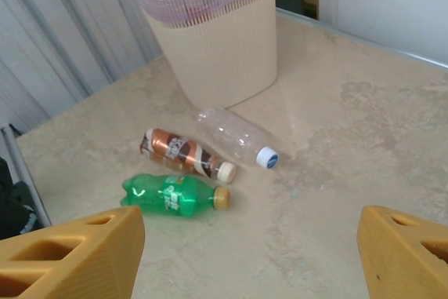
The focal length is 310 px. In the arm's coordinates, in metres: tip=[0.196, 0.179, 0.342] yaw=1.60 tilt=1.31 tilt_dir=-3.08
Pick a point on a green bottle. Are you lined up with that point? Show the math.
Green bottle: pixel (182, 196)
Where the gripper would land if lowered straight down: below the picture
Error right in the picture ≈ -0.137 m
Error up in the picture ≈ 0.189 m
Picture right, in the arm's axes = (cos(yaw), sin(yaw)) = (cos(1.60), sin(1.60)) = (-0.029, 1.000)
Picture up, in the arm's axes = (-sin(yaw), cos(yaw)) = (-1.000, -0.029)
Move = error right × picture right + error up × picture up = -0.137 × (-0.029, 1.000) + 0.189 × (-1.000, -0.029) = (-0.185, -0.142) m
Target = tip + move = (0.196, 0.179) + (-0.185, -0.142) = (0.011, 0.037) m
Length of the move = √((-0.185)² + (-0.142)²) = 0.233 m
Lined up (within 0.02 m)? 0.233 ≥ 0.02, so no
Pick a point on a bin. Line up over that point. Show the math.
Bin: pixel (207, 0)
Where the gripper would land if lowered straight down: below the picture
Error right in the picture ≈ -0.078 m
Error up in the picture ≈ 0.400 m
Picture right, in the arm's axes = (cos(yaw), sin(yaw)) = (cos(1.60), sin(1.60)) = (-0.029, 1.000)
Picture up, in the arm's axes = (-sin(yaw), cos(yaw)) = (-1.000, -0.029)
Move = error right × picture right + error up × picture up = -0.078 × (-0.029, 1.000) + 0.400 × (-1.000, -0.029) = (-0.398, -0.090) m
Target = tip + move = (0.196, 0.179) + (-0.398, -0.090) = (-0.202, 0.089) m
Length of the move = √((-0.398)² + (-0.090)²) = 0.408 m
Lined up before the move (within 0.02 m)? 0.408 ≥ 0.02, so no
